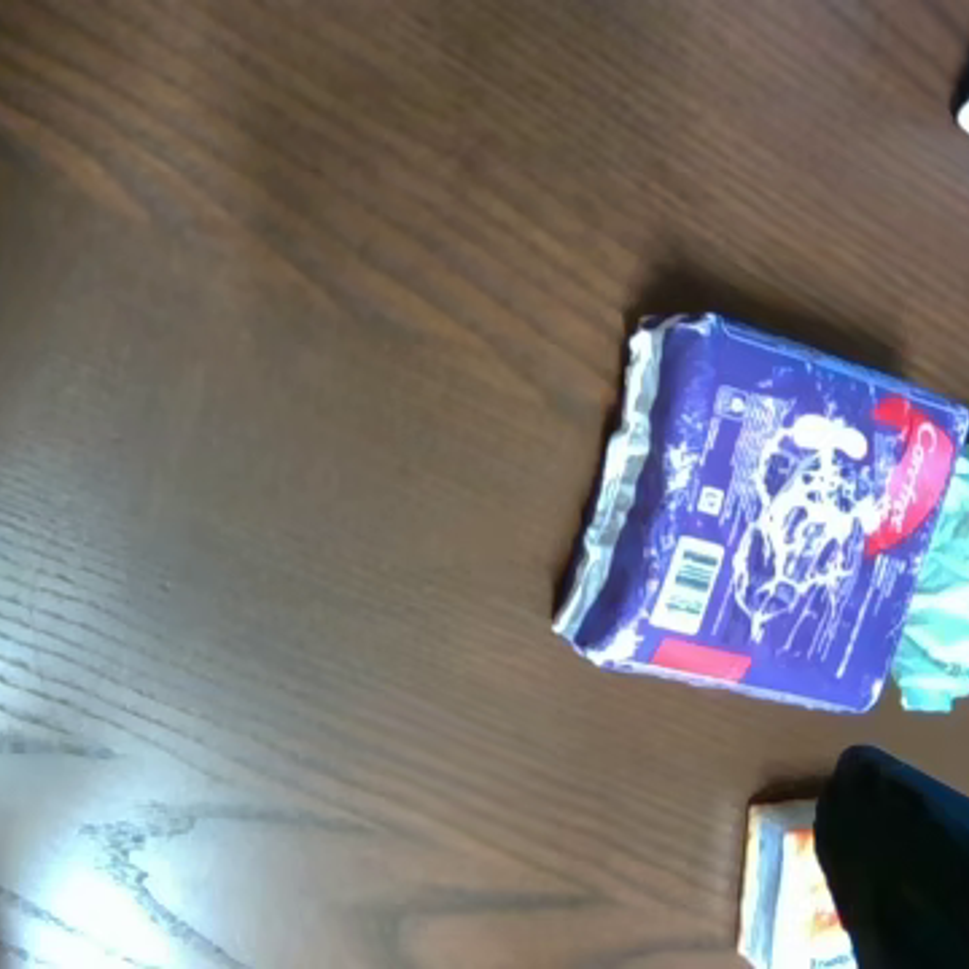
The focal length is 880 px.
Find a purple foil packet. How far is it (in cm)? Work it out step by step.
Position in the image: (776, 472)
Opposite edges: (702, 684), (810, 351)
Span in the image = √((810 - 702)² + (684 - 351)²) = 350 px
Actual span ≈ 12.4 cm
Distance = focal length × actual span / span in the image = 880 × 12.4 / 350 = 31.2 cm
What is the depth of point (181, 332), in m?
0.310
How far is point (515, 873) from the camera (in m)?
0.368
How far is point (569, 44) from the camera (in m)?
0.327
